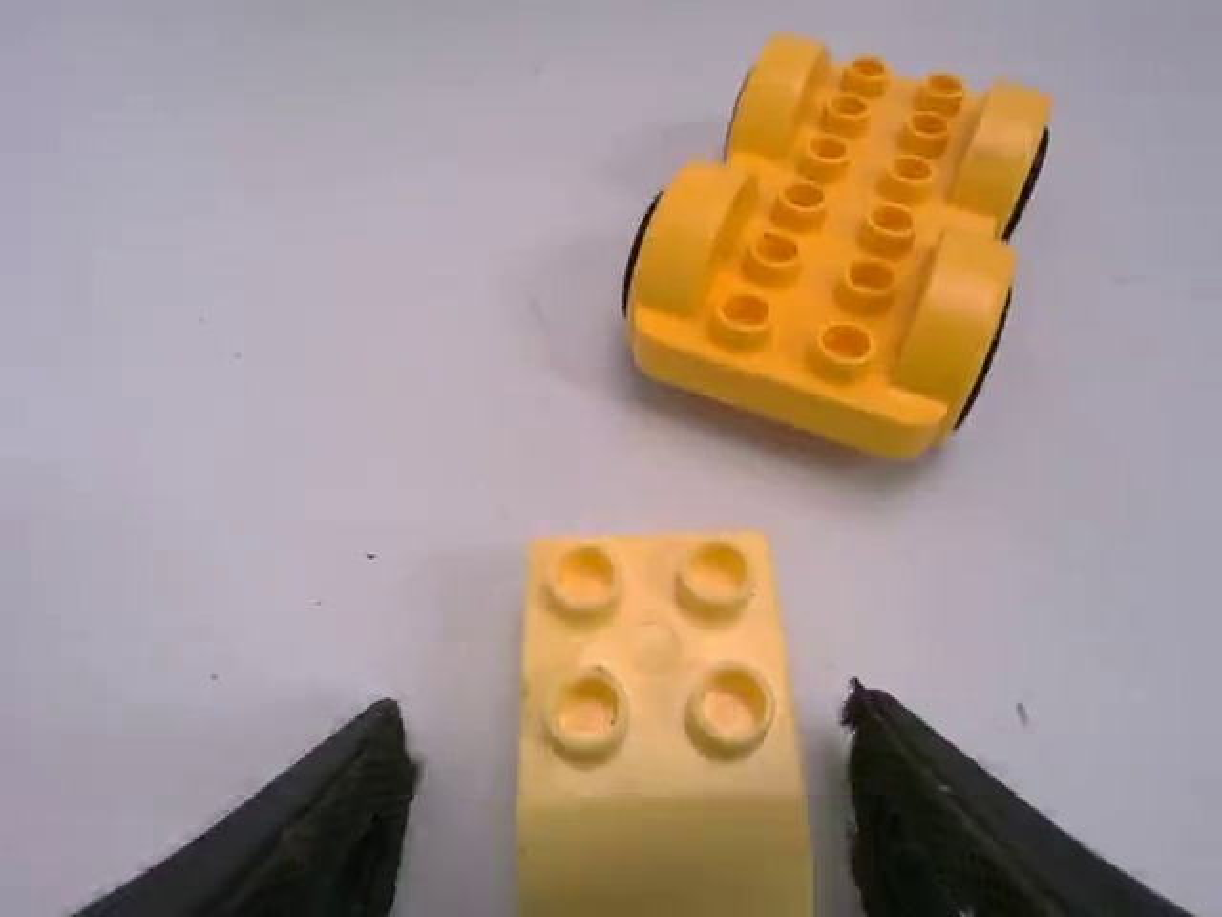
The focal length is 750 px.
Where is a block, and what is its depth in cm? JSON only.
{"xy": [659, 749], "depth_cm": 8.4}
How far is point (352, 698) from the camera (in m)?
0.107
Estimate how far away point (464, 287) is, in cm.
15.4
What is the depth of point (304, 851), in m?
0.065
